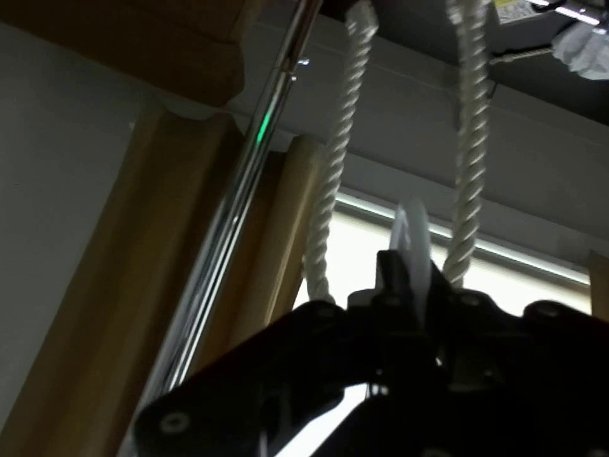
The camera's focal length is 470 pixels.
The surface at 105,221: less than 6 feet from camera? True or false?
true
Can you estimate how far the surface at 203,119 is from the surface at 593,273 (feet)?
4.1 feet
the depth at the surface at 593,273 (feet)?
4.6 feet
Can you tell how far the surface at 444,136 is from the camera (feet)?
5.2 feet
